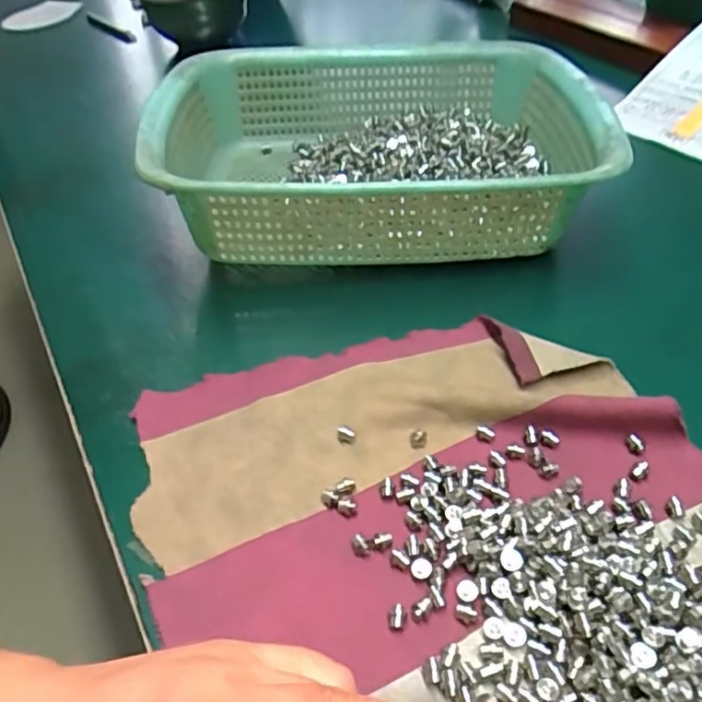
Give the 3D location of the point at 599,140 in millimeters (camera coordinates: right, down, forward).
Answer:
(147, -125, 369)

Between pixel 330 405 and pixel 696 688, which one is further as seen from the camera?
pixel 330 405

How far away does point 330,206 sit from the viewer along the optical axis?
353mm

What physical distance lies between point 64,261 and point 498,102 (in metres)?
0.352

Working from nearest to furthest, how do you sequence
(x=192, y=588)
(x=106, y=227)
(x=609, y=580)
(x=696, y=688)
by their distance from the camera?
(x=696, y=688) < (x=609, y=580) < (x=192, y=588) < (x=106, y=227)

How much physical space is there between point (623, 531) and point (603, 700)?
0.072 meters

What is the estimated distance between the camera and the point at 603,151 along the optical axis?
0.359 m

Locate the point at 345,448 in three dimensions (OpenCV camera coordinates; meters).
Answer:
(-0.003, 0.049, 0.312)

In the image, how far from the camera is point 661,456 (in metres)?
0.292

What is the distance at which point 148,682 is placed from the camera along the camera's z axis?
192 millimetres

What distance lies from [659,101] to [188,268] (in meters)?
0.404

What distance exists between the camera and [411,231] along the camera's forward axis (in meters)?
0.371

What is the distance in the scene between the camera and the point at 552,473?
0.289 m

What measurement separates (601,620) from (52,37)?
1076 millimetres

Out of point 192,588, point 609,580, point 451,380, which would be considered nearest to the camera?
point 609,580

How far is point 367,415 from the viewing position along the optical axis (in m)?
0.321

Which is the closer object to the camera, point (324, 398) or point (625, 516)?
point (625, 516)

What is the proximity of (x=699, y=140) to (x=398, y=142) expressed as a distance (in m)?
0.240

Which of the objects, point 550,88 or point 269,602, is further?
point 550,88

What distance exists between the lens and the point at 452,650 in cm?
23.4

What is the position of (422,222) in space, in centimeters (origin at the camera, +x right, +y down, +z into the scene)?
(4.2, -7.5, 36.2)

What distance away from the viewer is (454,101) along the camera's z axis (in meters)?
0.481

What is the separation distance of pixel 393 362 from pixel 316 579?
0.129m
